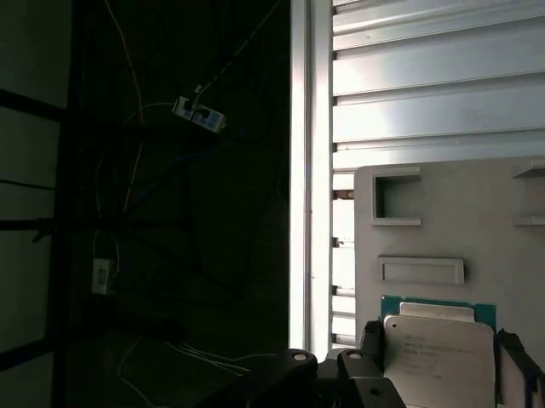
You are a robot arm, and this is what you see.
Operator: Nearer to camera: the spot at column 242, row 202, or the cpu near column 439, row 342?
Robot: The cpu near column 439, row 342.
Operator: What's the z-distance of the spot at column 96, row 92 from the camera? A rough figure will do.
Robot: Roughly 139 centimetres.
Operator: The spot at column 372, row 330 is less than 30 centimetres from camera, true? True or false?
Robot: True.
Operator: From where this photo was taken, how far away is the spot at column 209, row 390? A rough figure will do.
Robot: Roughly 115 centimetres.
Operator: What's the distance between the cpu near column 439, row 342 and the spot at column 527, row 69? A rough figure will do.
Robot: Roughly 19 centimetres.
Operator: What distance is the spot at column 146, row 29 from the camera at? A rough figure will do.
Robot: Roughly 130 centimetres.
